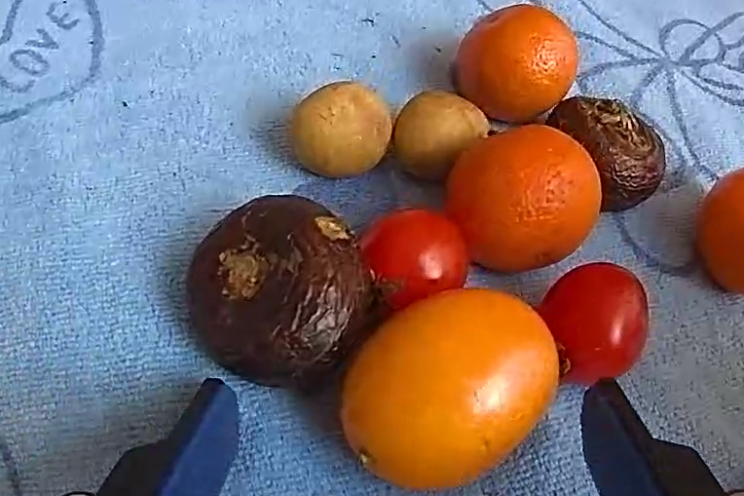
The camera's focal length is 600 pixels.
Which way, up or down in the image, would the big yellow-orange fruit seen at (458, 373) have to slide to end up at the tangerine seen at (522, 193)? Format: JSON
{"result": "up"}
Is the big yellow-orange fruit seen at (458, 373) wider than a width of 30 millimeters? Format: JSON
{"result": true}
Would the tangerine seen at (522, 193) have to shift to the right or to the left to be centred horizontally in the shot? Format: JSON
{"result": "left"}
